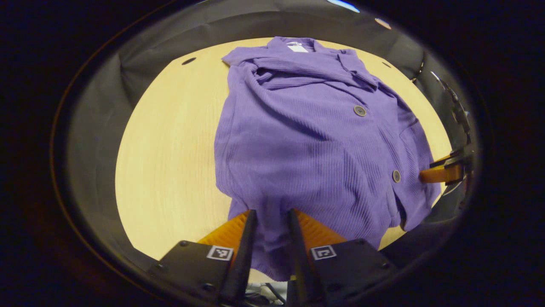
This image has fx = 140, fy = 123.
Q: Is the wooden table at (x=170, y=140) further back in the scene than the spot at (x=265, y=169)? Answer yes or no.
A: yes
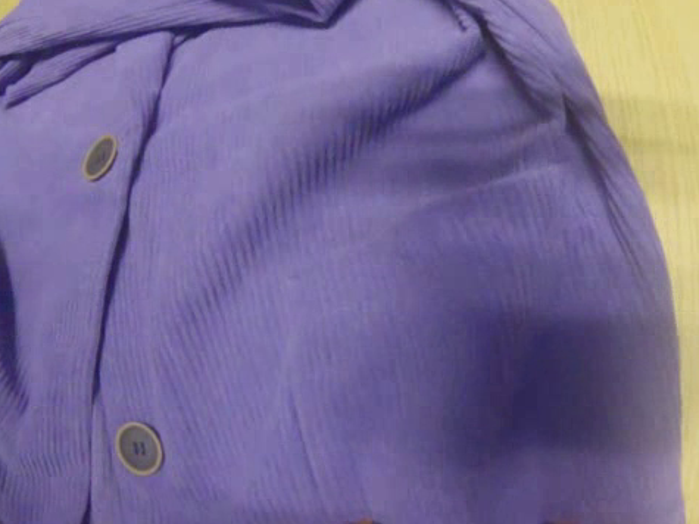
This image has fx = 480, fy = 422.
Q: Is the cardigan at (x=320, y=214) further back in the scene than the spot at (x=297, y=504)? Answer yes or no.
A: yes
